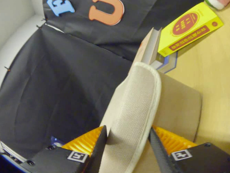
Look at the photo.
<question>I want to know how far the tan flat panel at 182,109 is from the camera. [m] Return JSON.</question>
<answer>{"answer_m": 0.158}</answer>
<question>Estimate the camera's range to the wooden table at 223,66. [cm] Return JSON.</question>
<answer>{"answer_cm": 15.3}</answer>
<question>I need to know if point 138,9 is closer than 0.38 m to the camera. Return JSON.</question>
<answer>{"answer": false}</answer>
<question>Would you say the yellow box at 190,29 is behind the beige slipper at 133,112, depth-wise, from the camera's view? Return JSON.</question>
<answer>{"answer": true}</answer>
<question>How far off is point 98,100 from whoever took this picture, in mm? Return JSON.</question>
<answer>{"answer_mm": 1126}</answer>
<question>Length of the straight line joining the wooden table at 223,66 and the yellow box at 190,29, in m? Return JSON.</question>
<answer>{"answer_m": 0.186}</answer>
